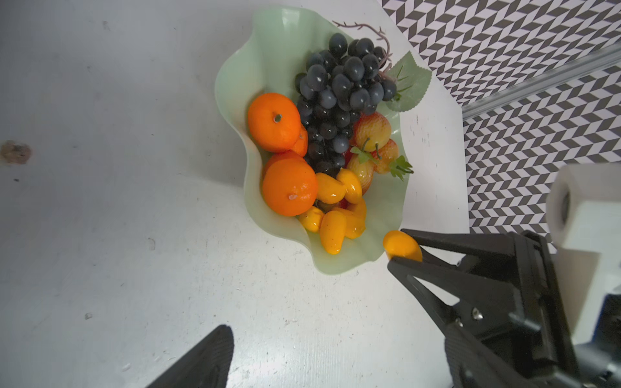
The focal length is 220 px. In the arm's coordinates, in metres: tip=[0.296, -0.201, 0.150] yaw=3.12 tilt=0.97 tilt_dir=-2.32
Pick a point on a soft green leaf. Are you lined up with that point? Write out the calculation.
Soft green leaf: pixel (412, 77)
Spot straight below the gripper: (224, 292)
Gap right in the image ≈ 0.132 m
Gap up in the image ≈ 0.199 m
Image right, in the arm's axes = (cos(yaw), sin(yaw)) = (cos(3.12), sin(3.12)) = (-1.000, 0.022)
Image up, in the arm's axes = (-sin(yaw), cos(yaw)) = (-0.022, -1.000)
Move = gap right * image right + gap up * image up = 0.132 * (-1.000, 0.022) + 0.199 * (-0.022, -1.000) = (-0.136, -0.196) m
New position = tip + move = (0.296, -0.201) + (-0.136, -0.196) = (0.160, -0.397) m
Length of the move = sqrt((-0.136)^2 + (-0.196)^2) = 0.239 m
Lined up (within 0.02 m)? 0.239 >= 0.02, so no
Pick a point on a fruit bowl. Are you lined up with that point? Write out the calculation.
Fruit bowl: pixel (292, 33)
Spot straight below the gripper: (224, 292)
Gap right in the image ≈ 0.015 m
Gap up in the image ≈ 0.203 m
Image right, in the arm's axes = (cos(yaw), sin(yaw)) = (cos(3.12), sin(3.12)) = (-1.000, 0.022)
Image up, in the arm's axes = (-sin(yaw), cos(yaw)) = (-0.022, -1.000)
Move = gap right * image right + gap up * image up = 0.015 * (-1.000, 0.022) + 0.203 * (-0.022, -1.000) = (-0.019, -0.203) m
New position = tip + move = (0.296, -0.201) + (-0.019, -0.203) = (0.277, -0.404) m
Length of the move = sqrt((-0.019)^2 + (-0.203)^2) = 0.204 m
Lined up (within 0.02 m)? 0.204 >= 0.02, so no
